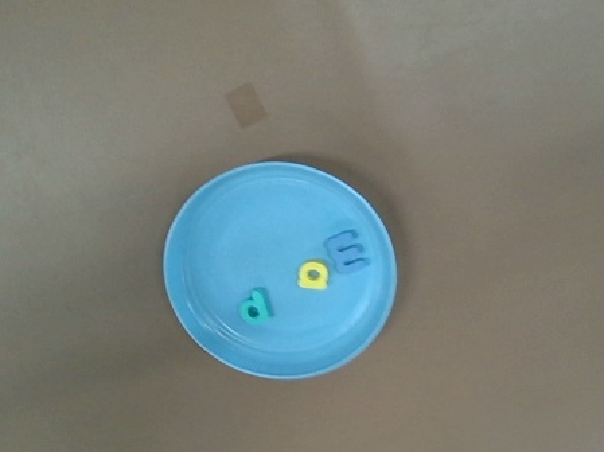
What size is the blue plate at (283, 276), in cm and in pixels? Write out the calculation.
Physical span ≈ 19.7 cm
Edges: (164, 270), (396, 270)
Span in the image = 396 - 164 = 232 px
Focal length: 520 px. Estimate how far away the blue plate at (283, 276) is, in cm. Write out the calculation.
Depth = focal length × physical span / span in the image = 520 × 19.7 / 232 = 44.2 cm
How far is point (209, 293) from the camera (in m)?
0.469
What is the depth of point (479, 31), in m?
0.397
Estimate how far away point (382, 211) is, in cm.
44.8
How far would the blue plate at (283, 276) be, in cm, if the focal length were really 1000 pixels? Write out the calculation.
Depth = focal length × physical span / span in the image = 1000 × 19.7 / 232 = 84.9 cm
